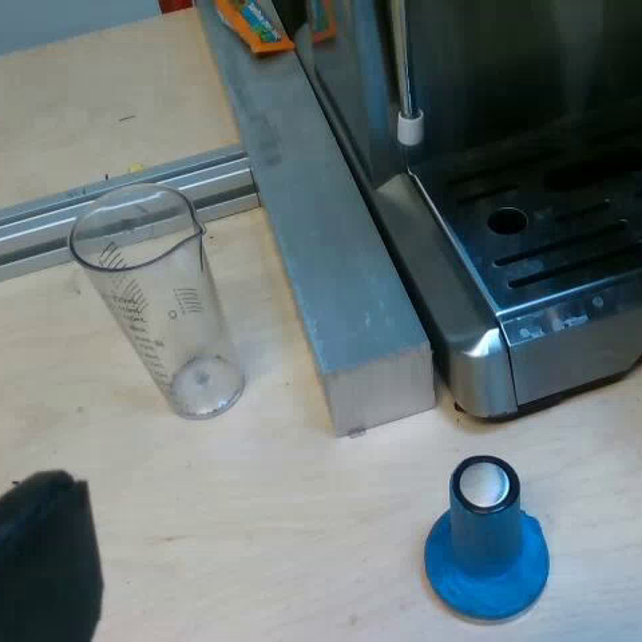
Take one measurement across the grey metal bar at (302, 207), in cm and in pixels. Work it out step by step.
Real size ≈ 4.9 cm
Edge pixels: (269, 219), (358, 190)
Size in pixels = √((358 - 269)² + (219 - 190)²) = 94 px
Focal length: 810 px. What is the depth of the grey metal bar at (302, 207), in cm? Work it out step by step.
Depth = focal length · real size / size in pixels = 810 · 4.9 / 94 = 42.2 cm
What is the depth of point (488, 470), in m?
0.292
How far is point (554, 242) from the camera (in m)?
0.379
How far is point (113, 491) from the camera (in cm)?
38.7
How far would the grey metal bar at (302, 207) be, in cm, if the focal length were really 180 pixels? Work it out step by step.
Depth = focal length · real size / size in pixels = 180 · 4.9 / 94 = 9.4 cm
